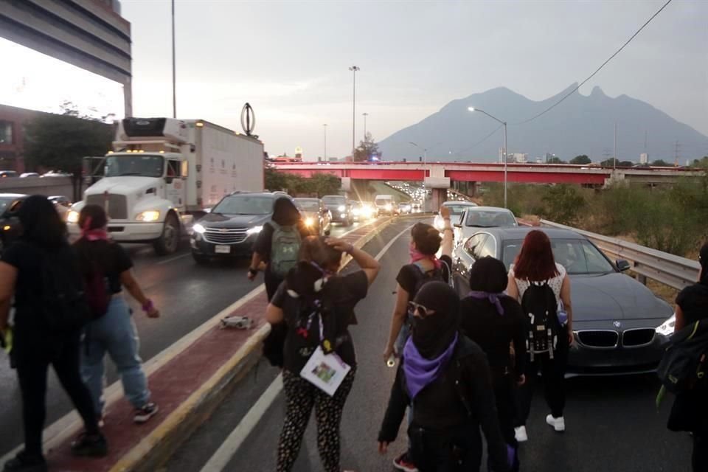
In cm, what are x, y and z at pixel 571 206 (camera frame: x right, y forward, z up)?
(1021, 2852, 140)

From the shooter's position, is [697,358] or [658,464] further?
[658,464]

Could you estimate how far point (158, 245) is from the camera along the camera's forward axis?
51.6 ft

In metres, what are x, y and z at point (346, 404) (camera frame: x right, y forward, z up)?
(-0.06, 5.56, -1.54)

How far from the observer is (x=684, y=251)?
16.4 meters

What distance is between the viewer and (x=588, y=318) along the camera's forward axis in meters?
5.74

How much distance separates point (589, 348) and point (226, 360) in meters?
3.56

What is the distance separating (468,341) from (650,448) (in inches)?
101

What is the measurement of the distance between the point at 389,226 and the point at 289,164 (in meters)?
46.1

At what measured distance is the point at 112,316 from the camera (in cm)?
444

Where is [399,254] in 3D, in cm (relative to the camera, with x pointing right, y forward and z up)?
(133, 1780, -55)

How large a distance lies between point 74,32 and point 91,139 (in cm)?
4609

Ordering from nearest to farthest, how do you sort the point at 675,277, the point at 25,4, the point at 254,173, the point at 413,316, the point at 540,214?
the point at 413,316, the point at 675,277, the point at 254,173, the point at 540,214, the point at 25,4

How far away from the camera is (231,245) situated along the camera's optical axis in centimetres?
1373

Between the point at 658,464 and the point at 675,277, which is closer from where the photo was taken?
the point at 658,464

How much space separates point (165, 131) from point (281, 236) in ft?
40.9

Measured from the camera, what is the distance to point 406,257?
672 inches

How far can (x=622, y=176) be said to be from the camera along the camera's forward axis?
58.4m

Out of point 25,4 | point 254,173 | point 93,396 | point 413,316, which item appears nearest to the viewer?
point 413,316

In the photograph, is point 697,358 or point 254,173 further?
point 254,173

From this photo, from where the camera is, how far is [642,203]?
2120 centimetres

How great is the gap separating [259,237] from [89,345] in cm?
208

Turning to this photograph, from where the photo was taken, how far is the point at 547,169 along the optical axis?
62.6 meters
